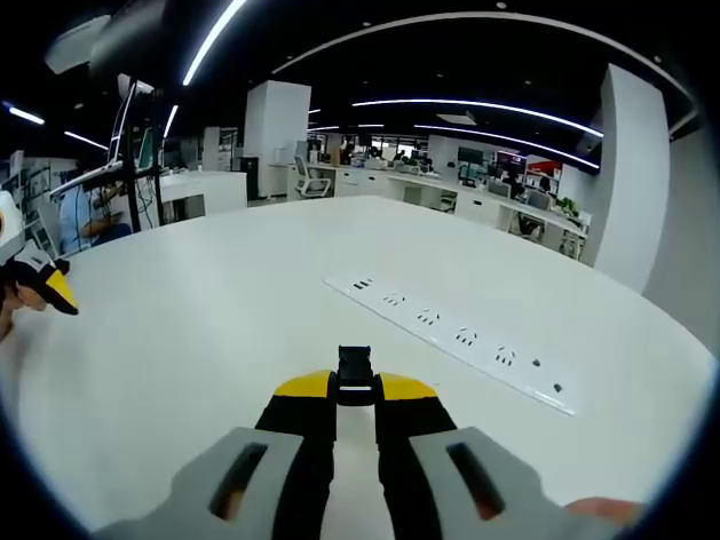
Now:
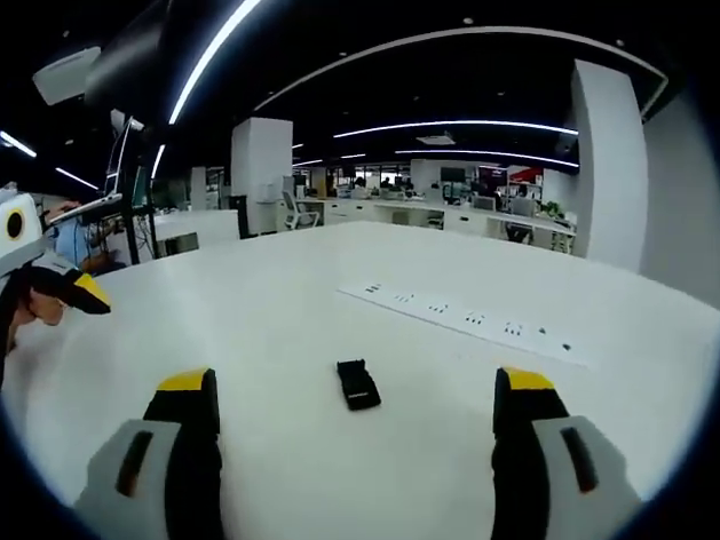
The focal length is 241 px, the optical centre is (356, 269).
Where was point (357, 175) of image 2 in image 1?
[373, 145]
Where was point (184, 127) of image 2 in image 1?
[198, 89]
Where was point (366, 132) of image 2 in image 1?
[386, 103]
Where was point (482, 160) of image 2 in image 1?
[502, 145]
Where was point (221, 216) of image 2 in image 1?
[230, 179]
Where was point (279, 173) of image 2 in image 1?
[293, 137]
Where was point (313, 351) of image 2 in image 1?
[283, 358]
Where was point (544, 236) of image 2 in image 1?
[555, 232]
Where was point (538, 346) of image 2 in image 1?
[526, 381]
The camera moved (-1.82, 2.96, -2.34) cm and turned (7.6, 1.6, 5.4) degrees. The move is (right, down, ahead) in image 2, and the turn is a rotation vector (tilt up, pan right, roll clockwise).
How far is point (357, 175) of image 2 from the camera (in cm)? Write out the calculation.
In image 1: (373, 145)
Lens distortion: too large to triangulate
Depth by eye: about 514.1 cm
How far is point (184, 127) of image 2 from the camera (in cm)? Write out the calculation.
In image 1: (198, 89)
Lens distortion: too large to triangulate
Depth by eye: about 347.2 cm
